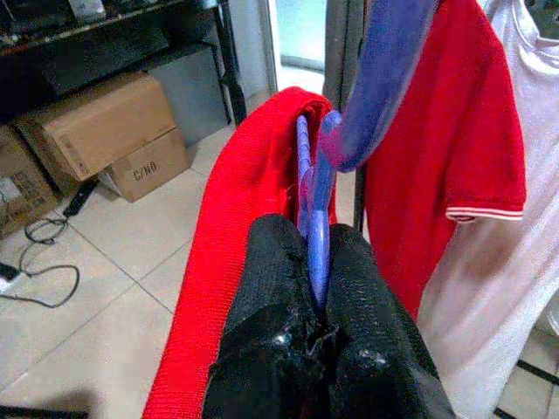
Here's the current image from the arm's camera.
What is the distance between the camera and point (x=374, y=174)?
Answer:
Around 0.641 m.
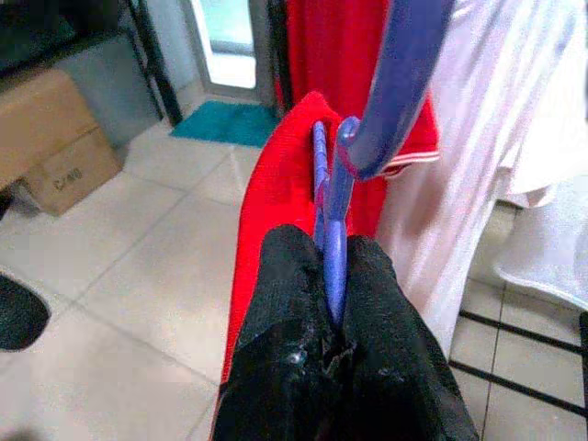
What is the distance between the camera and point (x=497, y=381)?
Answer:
Around 0.789 m.
